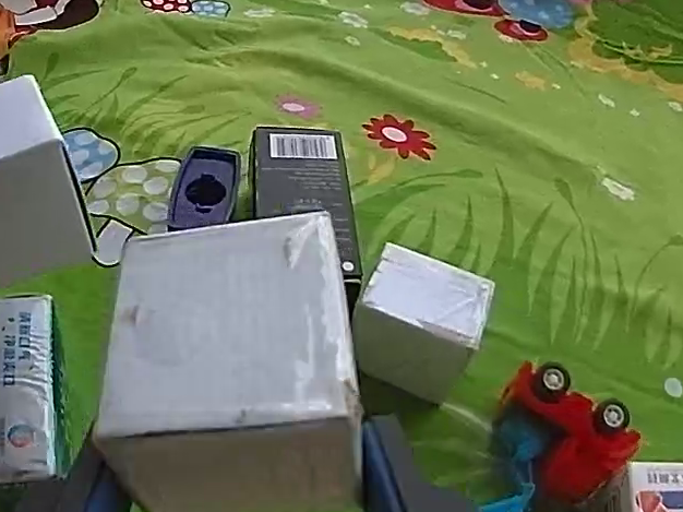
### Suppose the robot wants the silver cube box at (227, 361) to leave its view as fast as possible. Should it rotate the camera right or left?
right

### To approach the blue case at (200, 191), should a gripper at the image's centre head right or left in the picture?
left

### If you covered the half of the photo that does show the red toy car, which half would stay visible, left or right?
left

